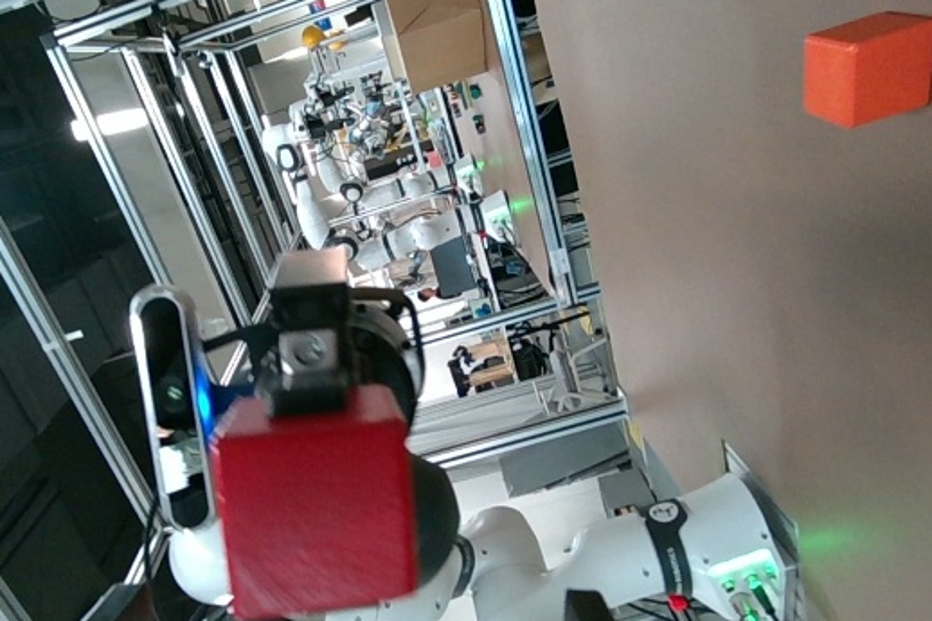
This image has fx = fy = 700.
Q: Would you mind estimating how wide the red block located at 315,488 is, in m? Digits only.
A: 0.066
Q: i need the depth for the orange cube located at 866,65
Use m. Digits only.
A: 0.401
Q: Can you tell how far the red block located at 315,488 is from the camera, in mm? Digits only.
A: 234
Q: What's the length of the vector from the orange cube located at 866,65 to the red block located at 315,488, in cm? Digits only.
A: 40.1
